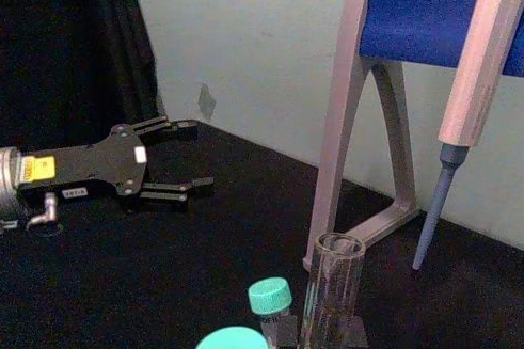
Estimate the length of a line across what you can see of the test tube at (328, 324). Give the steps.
Real size ≈ 1.5 cm
Edges: (303, 320), (348, 328)
Size in pixels = √((348 − 303)² + (328 − 320)²) = 46 px
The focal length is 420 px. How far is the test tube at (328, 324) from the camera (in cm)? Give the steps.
Depth = focal length × real size / size in pixels = 420 × 1.5 / 46 = 13.7 cm
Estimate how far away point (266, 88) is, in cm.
66.2
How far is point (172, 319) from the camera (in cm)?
37.2
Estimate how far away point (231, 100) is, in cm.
75.5
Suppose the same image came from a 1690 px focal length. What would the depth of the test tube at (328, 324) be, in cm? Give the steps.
Depth = focal length × real size / size in pixels = 1690 × 1.5 / 46 = 55.1 cm
